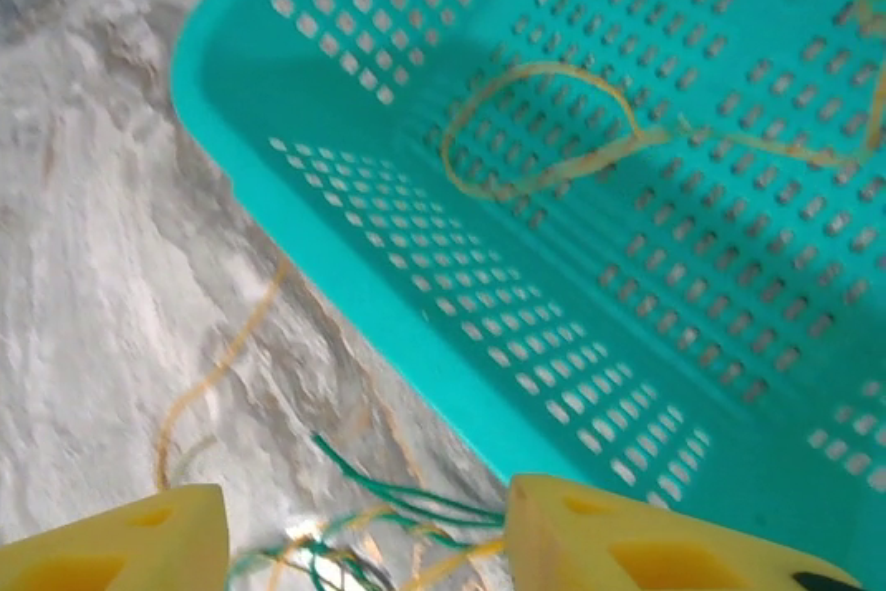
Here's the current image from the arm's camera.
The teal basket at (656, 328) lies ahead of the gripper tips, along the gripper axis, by 0.135m.
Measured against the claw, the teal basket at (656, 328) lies right.
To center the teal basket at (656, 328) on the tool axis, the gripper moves 0.110m right and 0.051m down.
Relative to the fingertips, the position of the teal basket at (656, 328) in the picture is higher.
